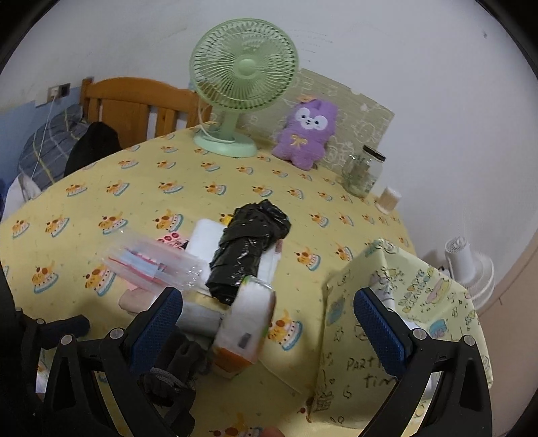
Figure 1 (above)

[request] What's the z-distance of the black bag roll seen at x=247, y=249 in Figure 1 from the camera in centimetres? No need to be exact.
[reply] 16 centimetres
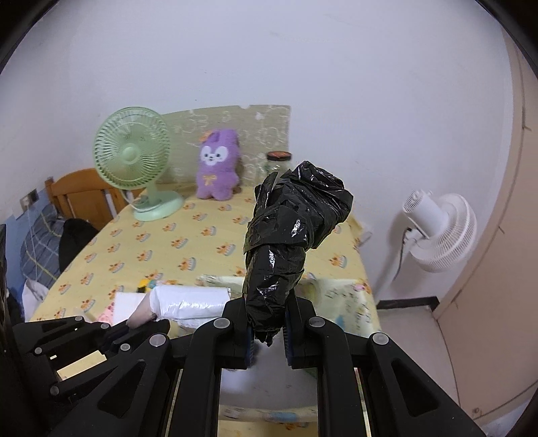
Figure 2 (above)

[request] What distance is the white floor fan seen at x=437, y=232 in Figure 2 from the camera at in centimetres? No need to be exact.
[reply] 49 centimetres
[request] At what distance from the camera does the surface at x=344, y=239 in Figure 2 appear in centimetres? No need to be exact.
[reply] 46 centimetres
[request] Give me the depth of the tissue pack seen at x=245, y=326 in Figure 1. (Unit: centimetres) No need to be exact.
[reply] 11 centimetres
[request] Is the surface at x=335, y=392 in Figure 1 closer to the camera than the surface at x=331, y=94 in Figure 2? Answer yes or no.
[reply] yes
